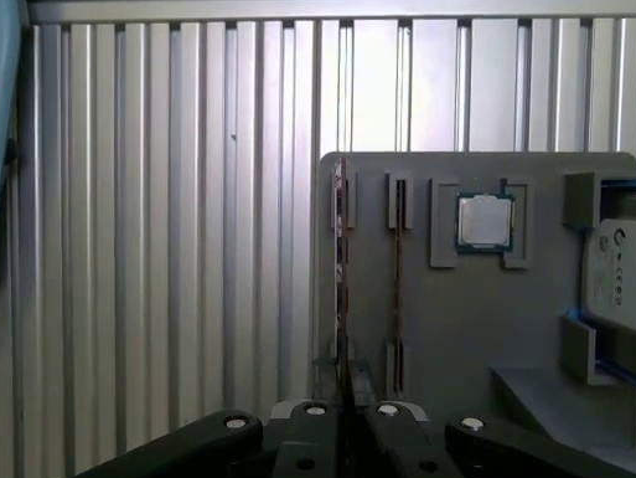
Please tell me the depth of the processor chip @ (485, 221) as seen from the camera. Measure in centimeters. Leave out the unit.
31.2
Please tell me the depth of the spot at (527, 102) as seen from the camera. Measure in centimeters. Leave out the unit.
32.3
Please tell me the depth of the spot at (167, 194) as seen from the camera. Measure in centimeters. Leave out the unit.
33.9
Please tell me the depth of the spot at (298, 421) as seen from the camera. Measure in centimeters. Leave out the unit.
11.1
